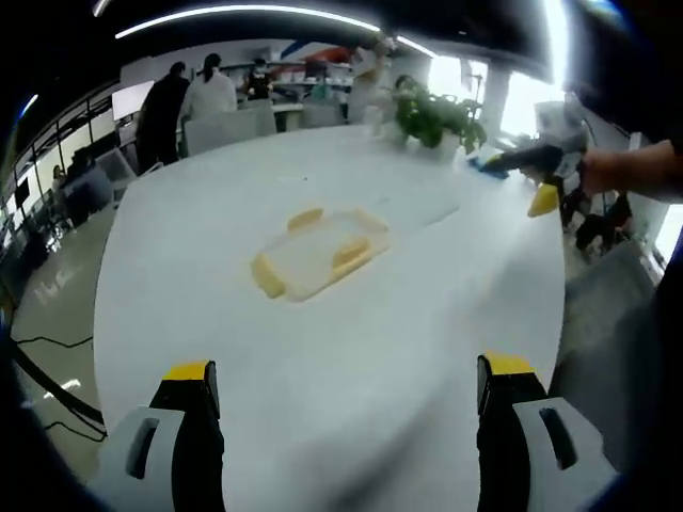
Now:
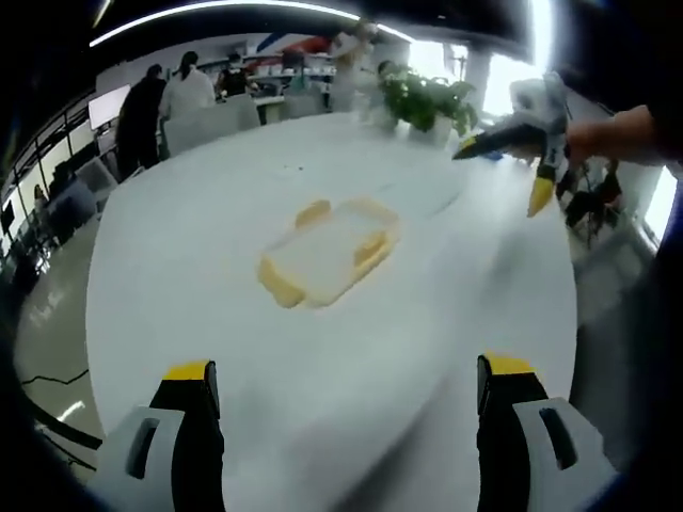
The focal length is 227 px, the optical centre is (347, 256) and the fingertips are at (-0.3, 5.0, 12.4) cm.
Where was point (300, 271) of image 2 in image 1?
[287, 269]
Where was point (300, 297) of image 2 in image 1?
[281, 290]
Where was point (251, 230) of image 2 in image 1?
[251, 232]
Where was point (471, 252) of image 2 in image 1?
[455, 263]
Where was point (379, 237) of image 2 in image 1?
[361, 243]
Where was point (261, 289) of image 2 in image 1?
[252, 283]
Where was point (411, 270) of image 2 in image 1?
[389, 276]
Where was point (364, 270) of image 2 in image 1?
[342, 272]
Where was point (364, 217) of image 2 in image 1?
[354, 225]
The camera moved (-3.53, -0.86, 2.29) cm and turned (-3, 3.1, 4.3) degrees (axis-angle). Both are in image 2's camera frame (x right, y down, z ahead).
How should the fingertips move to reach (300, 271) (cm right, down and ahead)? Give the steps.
In image 1: (287, 269)
Lens distortion: small
With the camera's turn undone = (287, 269) rotated by (3, -3.1, -4.3) degrees = (275, 262)
Shift in x = 275 - 300 = -25 px
Pixels from centre = 275 - 347 = -72 px
Depth = (focal length * move right - pixels from centre * move ahead) / shift = (227 * (-3.53) - (-72) * 2.29) / (-25) = (-801.31 - (-164.88)) / (-25) = -636.43 / (-25) = 25.5 cm
Right of the camera ~ -5.5 cm
Down from the camera ~ 1.8 cm
Offset = (right, down, depth) - fingertips = (-5.5, 1.8, 25.5) - (-0.3, 5.0, 12.4) = (-5.2, -3.2, 13.1) cm
Between the fingers? no
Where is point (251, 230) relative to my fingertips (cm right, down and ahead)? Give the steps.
In image 1: (251, 232)
Lens distortion: small
With the camera's turn undone = (251, 232) rotated by (3, -3.1, -4.3) degrees = (233, 227)
Shift in x = 233 - 251 = -18 px
Pixels from centre = 233 - 347 = -114 px
Depth = (focal length * move right - pixels from centre * move ahead) / shift = (227 * (-3.53) - (-114) * 2.29) / (-18) = (-801.31 - (-261.06)) / (-18) = -540.25 / (-18) = 30.0 cm
Right of the camera ~ -13.7 cm
Down from the camera ~ -3.6 cm
Offset = (right, down, depth) - fingertips = (-13.7, -3.6, 30.0) - (-0.3, 5.0, 12.4) = (-13.4, -8.6, 17.6) cm
Between the fingers? no
